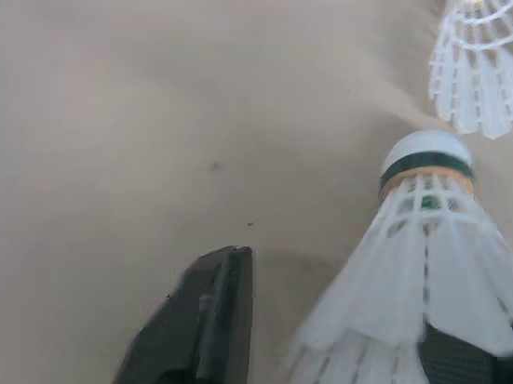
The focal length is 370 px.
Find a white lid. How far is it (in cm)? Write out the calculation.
Pixel: (442, 141)
Endpoints: (389, 153), (463, 146)
Span in the image = sqrt((463 - 389)**2 + (153 - 146)**2) = 74 px
True span ~ 2.4 cm
Distance = focal length * true span / span in the image = 370 * 2.4 / 74 = 12.0 cm
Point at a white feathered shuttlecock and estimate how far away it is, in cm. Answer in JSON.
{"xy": [508, 64], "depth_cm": 12.4}
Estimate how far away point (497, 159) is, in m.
0.12
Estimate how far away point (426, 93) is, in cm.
13.0
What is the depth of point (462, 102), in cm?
13.0
